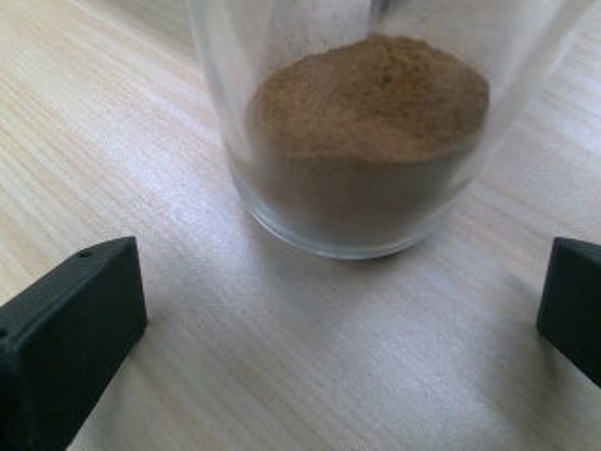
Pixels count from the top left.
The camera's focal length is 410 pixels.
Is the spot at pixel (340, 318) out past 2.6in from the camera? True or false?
true
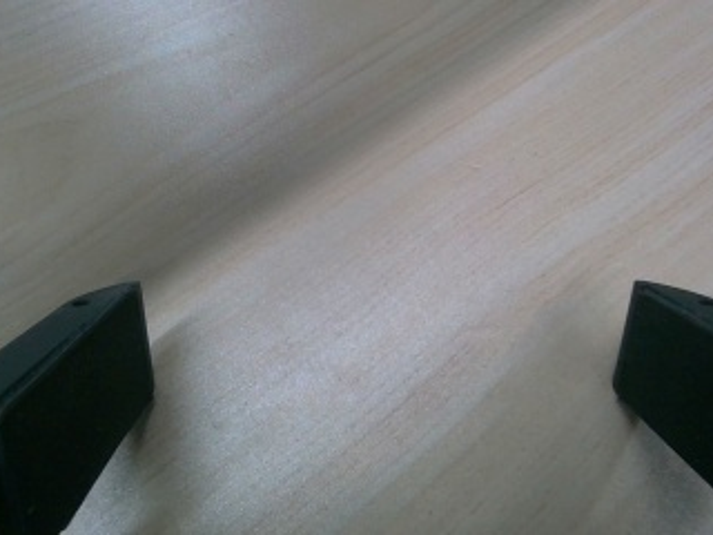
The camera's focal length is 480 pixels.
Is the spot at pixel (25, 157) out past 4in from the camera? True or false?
true
